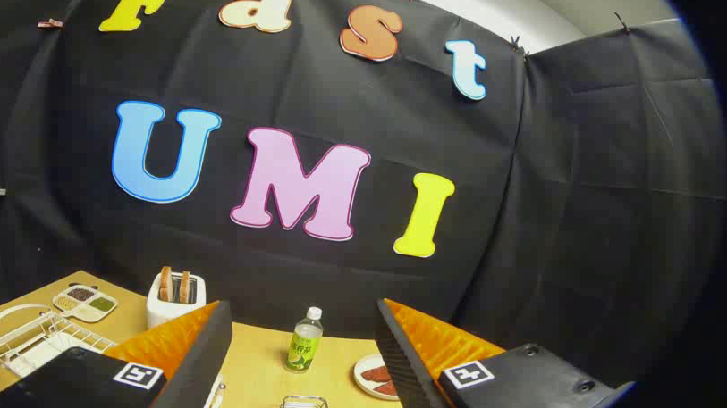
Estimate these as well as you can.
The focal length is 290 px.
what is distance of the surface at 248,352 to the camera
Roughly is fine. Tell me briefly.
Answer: Estimated at 58 cm.
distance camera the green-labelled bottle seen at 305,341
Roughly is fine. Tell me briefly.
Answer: Maybe 52 cm.
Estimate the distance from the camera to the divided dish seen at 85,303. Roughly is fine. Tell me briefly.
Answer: That's 44 cm.
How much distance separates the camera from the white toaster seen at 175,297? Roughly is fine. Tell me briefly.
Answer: It's about 49 cm away.
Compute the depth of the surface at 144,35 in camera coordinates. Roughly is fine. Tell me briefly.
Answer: Looks like 57 cm.
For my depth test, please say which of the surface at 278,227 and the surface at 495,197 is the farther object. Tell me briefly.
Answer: The surface at 495,197 is deeper.
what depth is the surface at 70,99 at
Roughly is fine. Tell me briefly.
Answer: Estimated at 51 cm.
